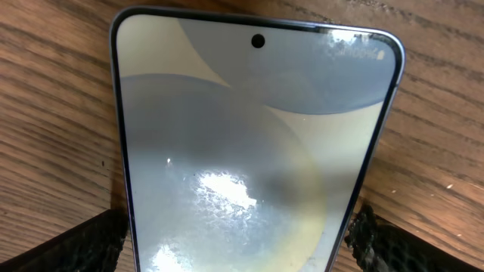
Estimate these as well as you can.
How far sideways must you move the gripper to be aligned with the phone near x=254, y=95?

0.5 centimeters right.

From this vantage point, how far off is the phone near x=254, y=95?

It's about 7.5 centimeters away.

